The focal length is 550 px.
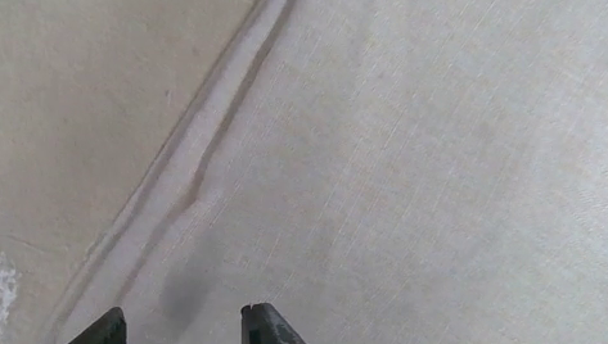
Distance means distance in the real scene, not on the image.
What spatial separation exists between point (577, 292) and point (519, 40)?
99 millimetres

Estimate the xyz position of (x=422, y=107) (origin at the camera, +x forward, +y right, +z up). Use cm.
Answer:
(21.6, 4.3, 2.3)

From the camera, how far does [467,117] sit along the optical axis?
0.220 metres

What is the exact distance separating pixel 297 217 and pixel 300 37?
0.216ft

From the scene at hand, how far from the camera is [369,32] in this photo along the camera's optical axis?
0.215 meters

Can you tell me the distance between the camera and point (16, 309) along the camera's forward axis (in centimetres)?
18.3

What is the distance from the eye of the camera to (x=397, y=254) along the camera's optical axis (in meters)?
0.211

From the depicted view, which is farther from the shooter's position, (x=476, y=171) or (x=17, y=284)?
(x=476, y=171)

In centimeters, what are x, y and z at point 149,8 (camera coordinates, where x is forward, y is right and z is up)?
(19.9, -5.6, 5.9)

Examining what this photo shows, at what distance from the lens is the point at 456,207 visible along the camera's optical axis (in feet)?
0.710

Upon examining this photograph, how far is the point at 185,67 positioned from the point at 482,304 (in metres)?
0.142

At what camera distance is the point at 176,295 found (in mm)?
195

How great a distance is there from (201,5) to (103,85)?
0.046 metres

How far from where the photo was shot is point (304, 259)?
20.5 cm

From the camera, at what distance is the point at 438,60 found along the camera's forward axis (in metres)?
0.219

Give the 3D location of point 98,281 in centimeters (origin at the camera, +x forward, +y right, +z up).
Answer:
(19.0, -7.5, -4.0)

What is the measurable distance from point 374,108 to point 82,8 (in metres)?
0.112

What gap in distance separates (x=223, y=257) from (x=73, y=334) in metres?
0.061

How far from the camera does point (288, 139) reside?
0.677ft
